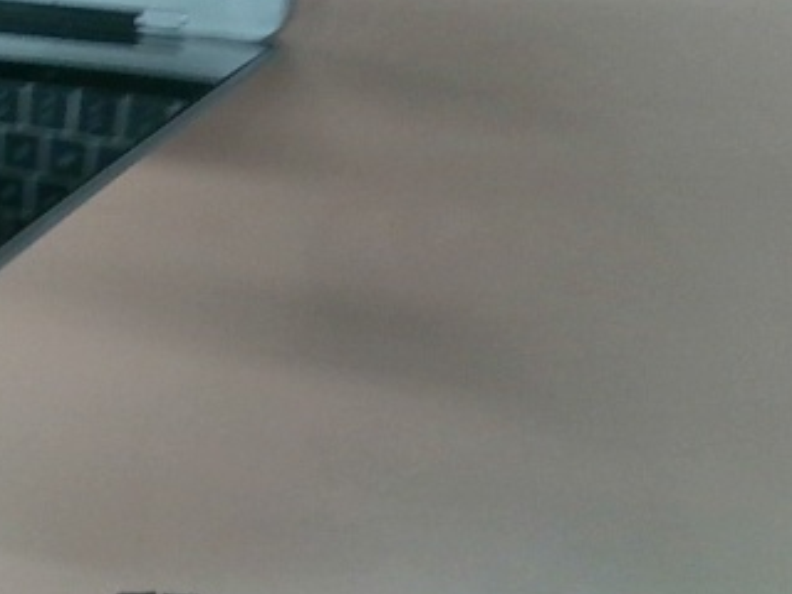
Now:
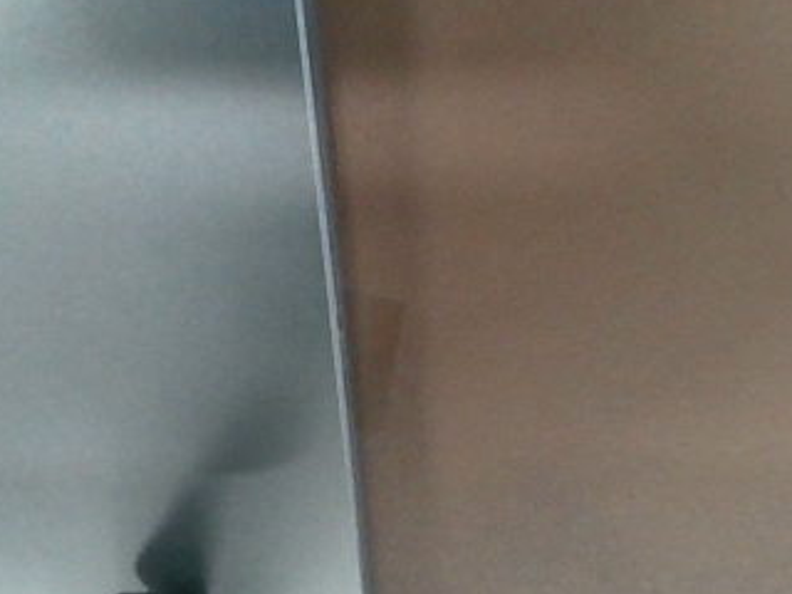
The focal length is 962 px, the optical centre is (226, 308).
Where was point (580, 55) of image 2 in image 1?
out of view
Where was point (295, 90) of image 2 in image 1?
out of view
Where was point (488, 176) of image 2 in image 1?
out of view
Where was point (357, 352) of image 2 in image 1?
out of view
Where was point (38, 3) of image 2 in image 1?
out of view
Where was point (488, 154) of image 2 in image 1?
out of view
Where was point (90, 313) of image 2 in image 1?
out of view
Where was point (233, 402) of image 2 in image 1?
out of view
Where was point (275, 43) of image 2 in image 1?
out of view
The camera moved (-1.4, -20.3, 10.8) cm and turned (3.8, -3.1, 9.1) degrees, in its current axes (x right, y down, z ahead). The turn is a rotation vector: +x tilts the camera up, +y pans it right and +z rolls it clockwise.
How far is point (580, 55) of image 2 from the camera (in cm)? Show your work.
Match in image 1: out of view, so can't triangulate
Depth by eye ≈ 11.5 cm
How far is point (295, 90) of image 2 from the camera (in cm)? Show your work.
Match in image 1: out of view, so can't triangulate
Depth by eye ≈ 11.9 cm
